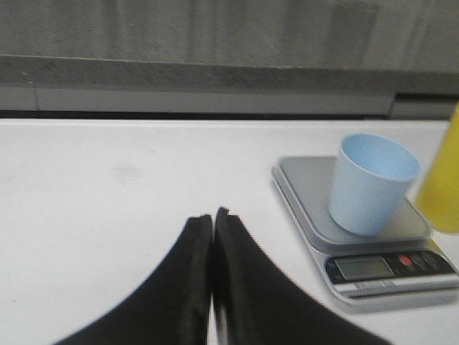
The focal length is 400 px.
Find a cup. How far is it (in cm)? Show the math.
Position in the image: (387, 166)
Edge pixels: (337, 223), (391, 140)
Apparent size = sqrt((391 - 337)^2 + (223 - 140)^2) = 99 px
Real size ≈ 10.3 cm
Distance from the camera = focal length * real size / apparent size = 400 * 10.3 / 99 = 41.6 cm
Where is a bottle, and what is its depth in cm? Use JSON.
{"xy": [443, 200], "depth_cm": 47.7}
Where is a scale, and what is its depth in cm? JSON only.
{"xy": [396, 267], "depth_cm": 40.8}
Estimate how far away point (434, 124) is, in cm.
73.4
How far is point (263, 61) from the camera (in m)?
0.627
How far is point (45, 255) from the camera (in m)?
0.392
